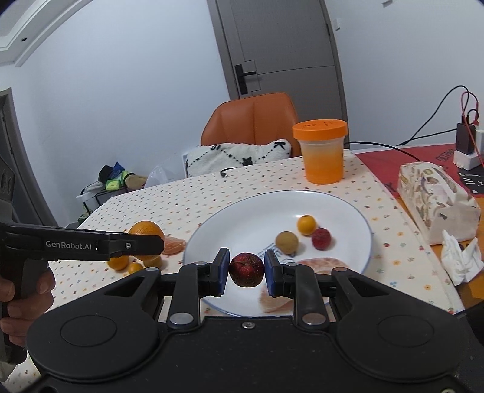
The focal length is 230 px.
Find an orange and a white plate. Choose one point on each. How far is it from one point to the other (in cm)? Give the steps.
Orange: at (306, 223), depth: about 26.9 cm
White plate: at (247, 225), depth: about 31.2 cm
Offset in the image plane: about 7.2 cm
Depth offset = 31.2 - 26.9 = 4.3 cm
Straight-line distance = sqrt(offset in the image plane^2 + depth offset^2) = sqrt(7.2^2 + 4.3^2) = 8.4 cm
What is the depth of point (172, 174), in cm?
175.4
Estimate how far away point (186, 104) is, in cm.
162.7
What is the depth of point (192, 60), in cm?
146.2
